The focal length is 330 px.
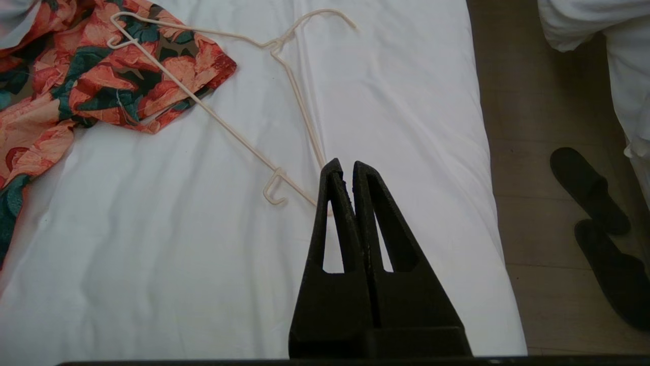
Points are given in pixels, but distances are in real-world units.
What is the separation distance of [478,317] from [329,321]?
263 mm

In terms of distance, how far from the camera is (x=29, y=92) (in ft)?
1.26

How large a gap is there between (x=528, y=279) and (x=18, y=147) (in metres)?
0.97

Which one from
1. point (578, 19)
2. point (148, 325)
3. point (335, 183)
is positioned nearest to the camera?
point (335, 183)

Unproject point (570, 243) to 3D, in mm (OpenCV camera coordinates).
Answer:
(629, 152, 835)

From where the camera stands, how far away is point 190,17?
0.44 m

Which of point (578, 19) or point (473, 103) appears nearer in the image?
point (473, 103)

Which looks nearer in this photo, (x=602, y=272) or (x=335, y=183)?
(x=335, y=183)

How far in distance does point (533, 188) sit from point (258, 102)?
2.760 ft

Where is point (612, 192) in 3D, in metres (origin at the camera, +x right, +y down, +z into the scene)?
(0.791, 0.023, 0.894)

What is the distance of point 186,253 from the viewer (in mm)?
302

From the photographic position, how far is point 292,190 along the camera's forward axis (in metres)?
0.33

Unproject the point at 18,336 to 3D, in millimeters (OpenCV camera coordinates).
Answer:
(-264, 130, 278)

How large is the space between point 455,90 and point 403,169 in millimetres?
125

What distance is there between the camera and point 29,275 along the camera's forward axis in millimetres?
295

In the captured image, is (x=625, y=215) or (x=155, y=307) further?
(x=625, y=215)

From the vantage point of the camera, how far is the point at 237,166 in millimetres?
340

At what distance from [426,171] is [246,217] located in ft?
0.61

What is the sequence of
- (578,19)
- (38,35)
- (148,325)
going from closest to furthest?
(148,325) < (38,35) < (578,19)

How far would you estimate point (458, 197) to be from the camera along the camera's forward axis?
32.7 centimetres

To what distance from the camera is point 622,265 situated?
2.621 feet

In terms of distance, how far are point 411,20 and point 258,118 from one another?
240 mm

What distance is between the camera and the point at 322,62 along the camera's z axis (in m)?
0.40
